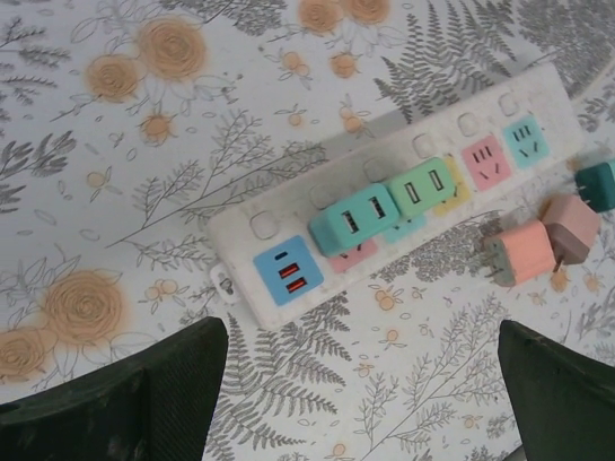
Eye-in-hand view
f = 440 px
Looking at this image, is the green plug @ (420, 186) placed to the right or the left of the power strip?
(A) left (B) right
(B) right

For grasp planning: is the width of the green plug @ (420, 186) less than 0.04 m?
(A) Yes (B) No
(A) Yes

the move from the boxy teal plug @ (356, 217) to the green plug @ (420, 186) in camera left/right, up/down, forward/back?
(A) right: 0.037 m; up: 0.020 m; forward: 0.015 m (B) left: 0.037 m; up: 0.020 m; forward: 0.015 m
(A) right: 0.037 m; up: 0.020 m; forward: 0.015 m

